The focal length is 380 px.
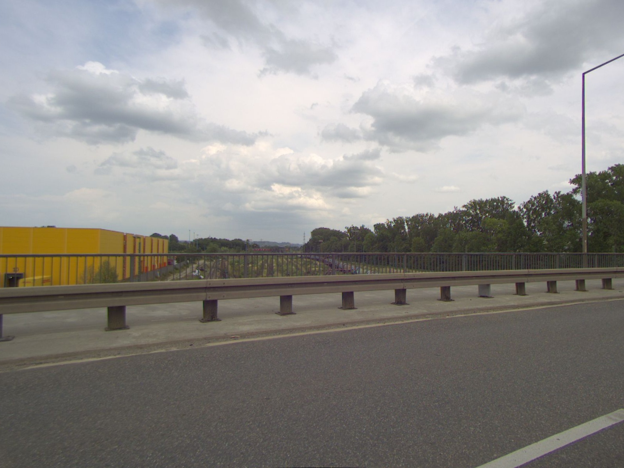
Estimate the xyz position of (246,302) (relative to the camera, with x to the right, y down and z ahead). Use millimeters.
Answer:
(-1268, 1283, 7491)

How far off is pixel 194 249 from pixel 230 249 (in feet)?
2.68

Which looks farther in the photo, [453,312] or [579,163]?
[579,163]

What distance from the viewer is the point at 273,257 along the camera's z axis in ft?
31.8

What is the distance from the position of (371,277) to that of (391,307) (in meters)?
0.68

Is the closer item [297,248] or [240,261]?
[240,261]

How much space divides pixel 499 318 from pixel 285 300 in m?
3.86

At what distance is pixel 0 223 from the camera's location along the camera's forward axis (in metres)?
80.3

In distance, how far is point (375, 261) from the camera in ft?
36.5

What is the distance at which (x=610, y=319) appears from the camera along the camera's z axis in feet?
22.6

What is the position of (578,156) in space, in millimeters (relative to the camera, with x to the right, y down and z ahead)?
(11331, -3175, 16034)

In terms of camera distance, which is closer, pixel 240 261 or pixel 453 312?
pixel 453 312

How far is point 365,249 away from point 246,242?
57781mm

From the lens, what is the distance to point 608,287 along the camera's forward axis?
10853 mm

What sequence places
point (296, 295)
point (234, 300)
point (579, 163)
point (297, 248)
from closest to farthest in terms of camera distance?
point (234, 300) → point (296, 295) → point (297, 248) → point (579, 163)

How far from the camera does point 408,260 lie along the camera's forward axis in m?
11.6

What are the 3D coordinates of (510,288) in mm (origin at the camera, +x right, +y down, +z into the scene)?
(5357, 1418, 10239)

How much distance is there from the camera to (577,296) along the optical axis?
30.7ft

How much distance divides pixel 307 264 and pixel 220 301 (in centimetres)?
306

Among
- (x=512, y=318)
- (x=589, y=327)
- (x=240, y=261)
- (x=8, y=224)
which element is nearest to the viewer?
(x=589, y=327)

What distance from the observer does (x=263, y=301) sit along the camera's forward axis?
7.64 metres

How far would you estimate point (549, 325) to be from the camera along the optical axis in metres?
6.28

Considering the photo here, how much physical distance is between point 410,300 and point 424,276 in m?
0.61
